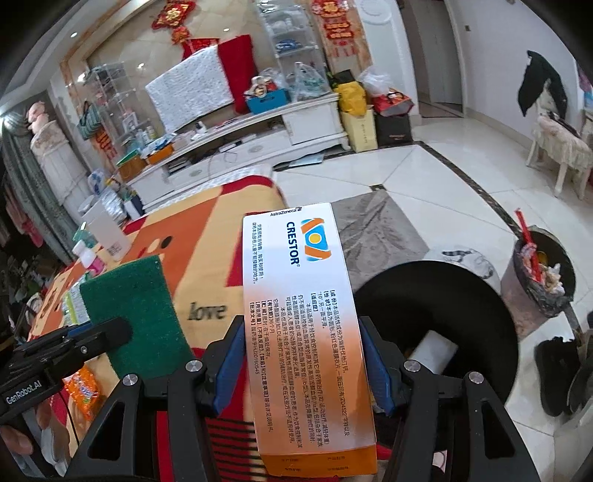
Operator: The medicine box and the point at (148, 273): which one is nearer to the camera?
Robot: the medicine box
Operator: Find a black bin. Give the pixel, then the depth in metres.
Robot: (456, 297), 0.228 m
